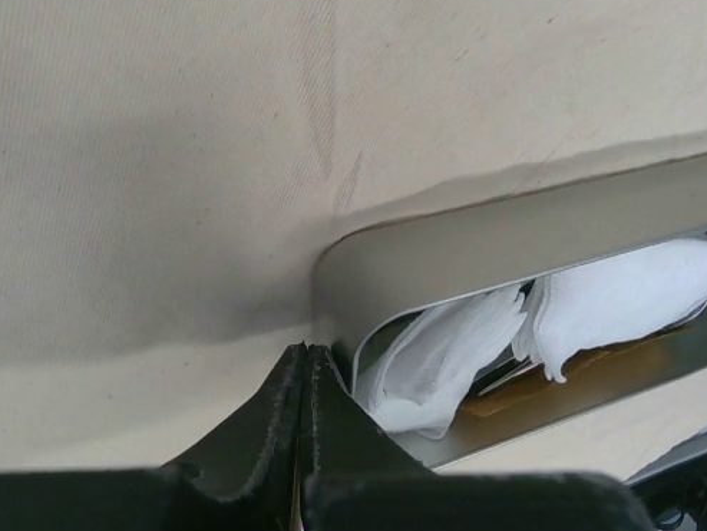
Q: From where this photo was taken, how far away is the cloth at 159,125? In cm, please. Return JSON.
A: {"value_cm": 10.6}
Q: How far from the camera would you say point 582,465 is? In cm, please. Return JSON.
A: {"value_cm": 34.7}
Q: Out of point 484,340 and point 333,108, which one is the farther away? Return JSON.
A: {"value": "point 484,340"}
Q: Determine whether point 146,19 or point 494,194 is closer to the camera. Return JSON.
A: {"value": "point 146,19"}
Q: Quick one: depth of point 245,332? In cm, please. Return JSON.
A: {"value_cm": 15.3}
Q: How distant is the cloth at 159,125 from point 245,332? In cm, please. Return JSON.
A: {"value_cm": 6.6}
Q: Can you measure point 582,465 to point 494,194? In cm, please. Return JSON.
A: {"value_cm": 26.1}
